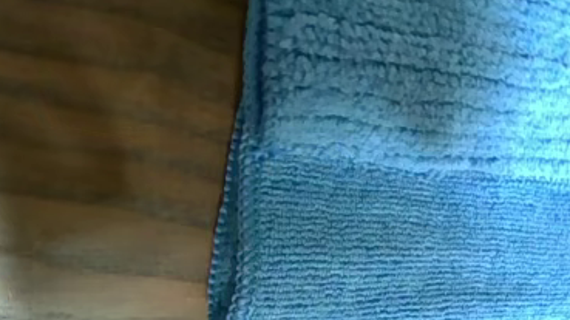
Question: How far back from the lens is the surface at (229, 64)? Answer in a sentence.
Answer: The surface at (229, 64) sits about 13.1 centimetres away.

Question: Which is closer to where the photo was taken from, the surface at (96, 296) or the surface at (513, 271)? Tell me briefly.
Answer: The surface at (96, 296).

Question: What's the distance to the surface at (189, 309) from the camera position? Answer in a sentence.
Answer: The depth is 14.0 centimetres.

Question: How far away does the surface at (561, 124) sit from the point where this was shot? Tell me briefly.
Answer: Roughly 16.1 centimetres from the viewpoint.

